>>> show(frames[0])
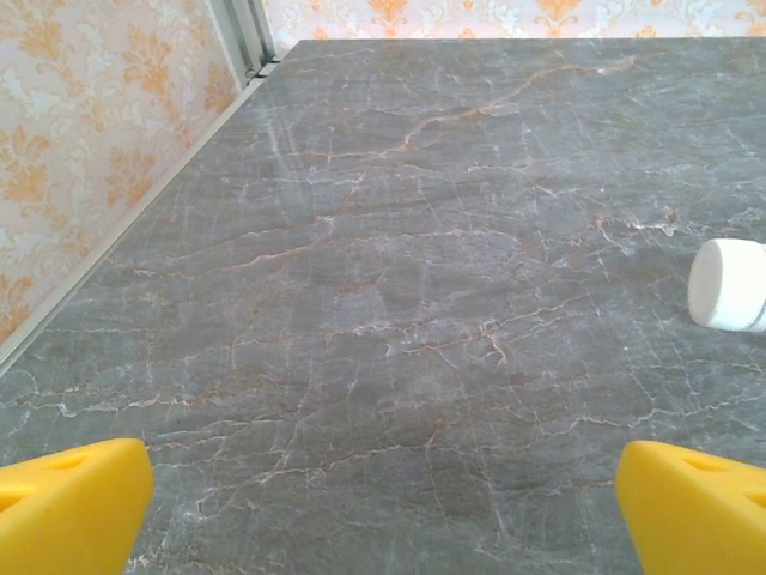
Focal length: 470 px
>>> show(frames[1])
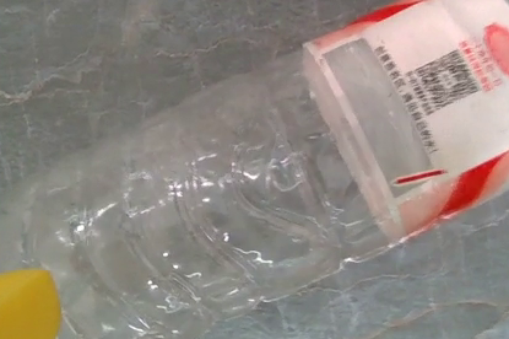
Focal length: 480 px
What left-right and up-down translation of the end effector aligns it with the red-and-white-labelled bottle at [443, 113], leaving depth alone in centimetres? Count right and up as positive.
(+3, +2)
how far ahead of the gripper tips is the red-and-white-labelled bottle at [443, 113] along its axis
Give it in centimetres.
3
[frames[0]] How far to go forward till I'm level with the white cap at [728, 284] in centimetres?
8
